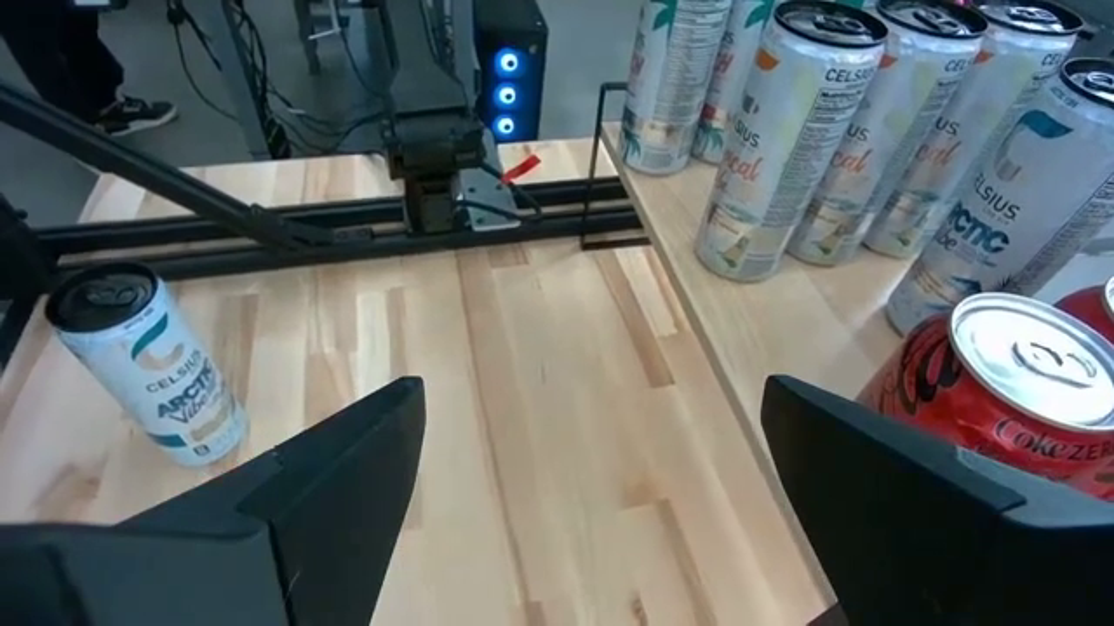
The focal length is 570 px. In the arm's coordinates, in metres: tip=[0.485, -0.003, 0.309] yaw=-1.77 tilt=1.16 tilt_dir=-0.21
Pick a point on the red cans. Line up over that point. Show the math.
Red cans: at (1027, 400)
Spot straight below the gripper: below the image
Error right in the image ≈ 0.130 m
Error up in the image ≈ 0.034 m
Image right, in the arm's axes = (cos(yaw), sin(yaw)) = (cos(-1.77), sin(-1.77)) = (-0.198, -0.980)
Image up, in the arm's axes = (-sin(yaw), cos(yaw)) = (0.980, -0.198)
Move = error right × image right + error up × image up = 0.130 × (-0.198, -0.980) + 0.034 × (0.980, -0.198) = (0.008, -0.134) m
Goal = tip + move = (0.485, -0.003) + (0.008, -0.134) = (0.493, -0.137) m
Distance to move = √(0.008² + (-0.134)²) = 0.134 m
Lined up before the move (within 0.02 m)? 0.134 ≥ 0.02, so no
